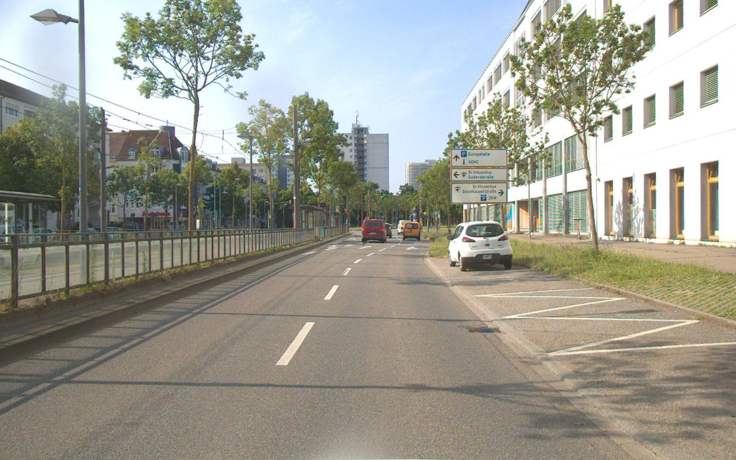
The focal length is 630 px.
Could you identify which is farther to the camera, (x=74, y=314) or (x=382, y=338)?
(x=74, y=314)

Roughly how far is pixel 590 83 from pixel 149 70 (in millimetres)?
12933

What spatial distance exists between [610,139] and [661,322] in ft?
91.2

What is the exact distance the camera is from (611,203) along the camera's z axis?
3513cm

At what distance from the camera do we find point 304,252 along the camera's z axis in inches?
1236

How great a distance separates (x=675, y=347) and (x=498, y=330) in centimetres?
277

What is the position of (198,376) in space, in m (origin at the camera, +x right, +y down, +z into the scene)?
(-1.71, 1.41, 6.36)

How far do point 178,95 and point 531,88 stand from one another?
11143 mm

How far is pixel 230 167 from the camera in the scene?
7054 cm

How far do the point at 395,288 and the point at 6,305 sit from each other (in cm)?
869

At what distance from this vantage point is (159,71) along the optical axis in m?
17.3

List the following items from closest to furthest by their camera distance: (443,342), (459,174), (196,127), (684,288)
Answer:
(443,342) < (684,288) < (196,127) < (459,174)

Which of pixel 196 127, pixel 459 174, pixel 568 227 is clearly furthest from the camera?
pixel 568 227

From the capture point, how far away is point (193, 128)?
727 inches

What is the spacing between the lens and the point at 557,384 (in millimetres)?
6247

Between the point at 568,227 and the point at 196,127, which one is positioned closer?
the point at 196,127

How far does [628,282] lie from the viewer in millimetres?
13312

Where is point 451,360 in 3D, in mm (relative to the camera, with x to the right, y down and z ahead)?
(972, 1446, 7283)

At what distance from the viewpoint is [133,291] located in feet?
39.3

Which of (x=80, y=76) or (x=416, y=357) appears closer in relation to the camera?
(x=416, y=357)

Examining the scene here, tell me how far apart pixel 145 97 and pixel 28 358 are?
12078mm

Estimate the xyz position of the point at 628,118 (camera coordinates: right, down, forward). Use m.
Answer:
(13.73, -5.58, 32.83)

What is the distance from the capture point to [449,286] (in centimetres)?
1571
